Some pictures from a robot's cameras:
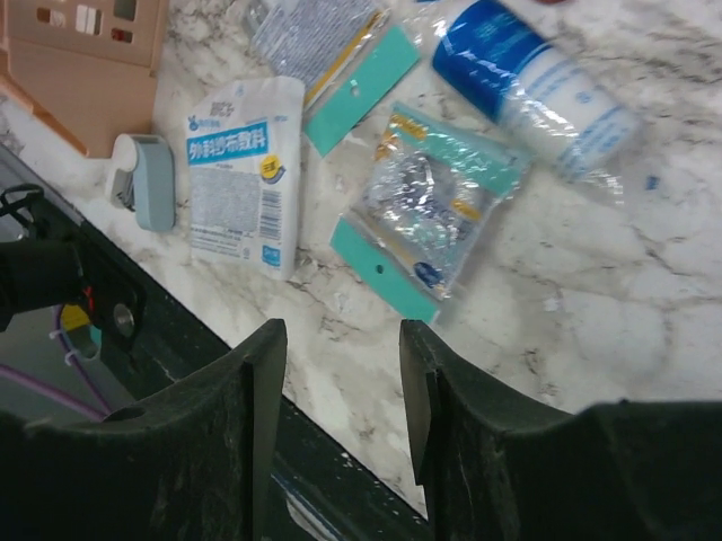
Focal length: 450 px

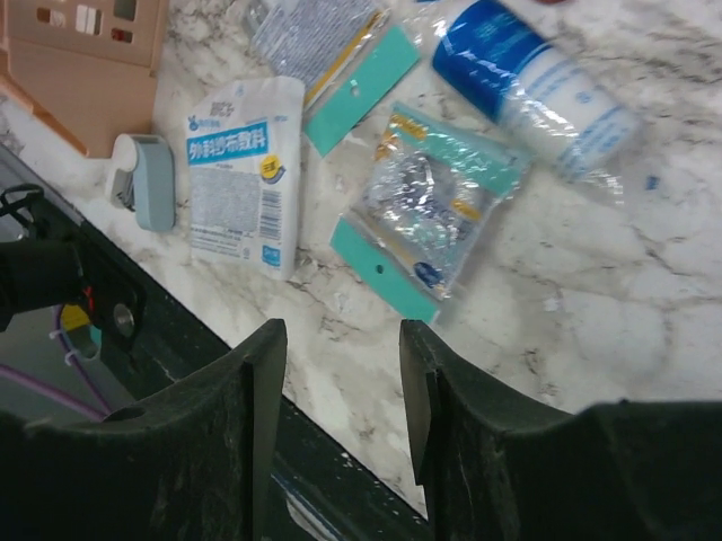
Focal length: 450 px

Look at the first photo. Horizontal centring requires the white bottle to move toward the left.
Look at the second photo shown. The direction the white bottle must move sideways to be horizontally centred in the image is left.
